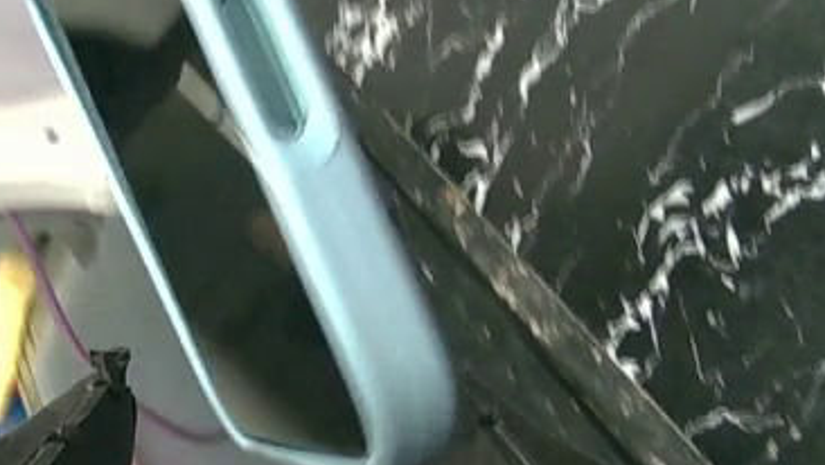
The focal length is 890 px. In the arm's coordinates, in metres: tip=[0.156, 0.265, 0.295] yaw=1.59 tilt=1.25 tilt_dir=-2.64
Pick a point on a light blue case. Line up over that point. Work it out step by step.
Light blue case: pixel (357, 274)
Where the gripper would land: (281, 379)
Gap right in the picture ≈ 0.048 m
Gap up in the picture ≈ 0.011 m
Picture right, in the arm's axes = (cos(yaw), sin(yaw)) = (cos(1.59), sin(1.59)) = (-0.019, 1.000)
Picture up, in the arm's axes = (-sin(yaw), cos(yaw)) = (-1.000, -0.019)
Move = gap right × picture right + gap up × picture up = 0.048 × (-0.019, 1.000) + 0.011 × (-1.000, -0.019) = (-0.012, 0.048) m
Goal = tip + move = (0.156, 0.265) + (-0.012, 0.048) = (0.144, 0.313) m
Distance to move = √((-0.012)² + 0.048²) = 0.049 m
Already lined up (within 0.02 m)? 0.049 ≥ 0.02, so no
